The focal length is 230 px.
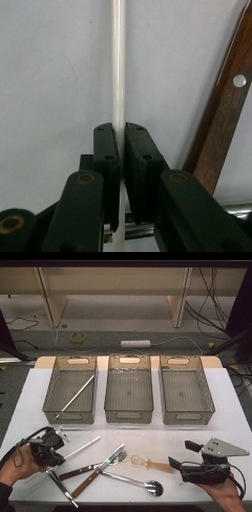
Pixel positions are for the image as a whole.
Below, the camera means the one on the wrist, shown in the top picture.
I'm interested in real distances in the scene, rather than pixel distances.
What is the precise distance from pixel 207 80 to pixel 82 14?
0.234 feet

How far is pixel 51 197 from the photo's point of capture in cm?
11.4

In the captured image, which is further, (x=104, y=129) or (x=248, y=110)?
(x=248, y=110)

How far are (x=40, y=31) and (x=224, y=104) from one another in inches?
3.80

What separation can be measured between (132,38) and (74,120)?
0.166 feet

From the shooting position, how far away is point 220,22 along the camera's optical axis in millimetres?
121

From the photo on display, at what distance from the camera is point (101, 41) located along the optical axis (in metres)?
0.114

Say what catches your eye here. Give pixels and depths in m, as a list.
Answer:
- stick (117, 63): 0.114 m

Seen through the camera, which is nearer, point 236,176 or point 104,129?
point 104,129

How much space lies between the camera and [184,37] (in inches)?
4.68

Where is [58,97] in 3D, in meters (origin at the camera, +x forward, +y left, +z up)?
(0.112, 0.034, 0.015)

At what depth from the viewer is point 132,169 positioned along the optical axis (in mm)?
82

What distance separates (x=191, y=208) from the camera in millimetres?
58

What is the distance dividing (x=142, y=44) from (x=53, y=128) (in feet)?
0.203

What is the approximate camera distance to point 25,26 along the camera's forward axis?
10.8 centimetres

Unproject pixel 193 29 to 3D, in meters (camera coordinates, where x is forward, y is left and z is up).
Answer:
(0.119, -0.034, 0.049)

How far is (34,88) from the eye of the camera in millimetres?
110
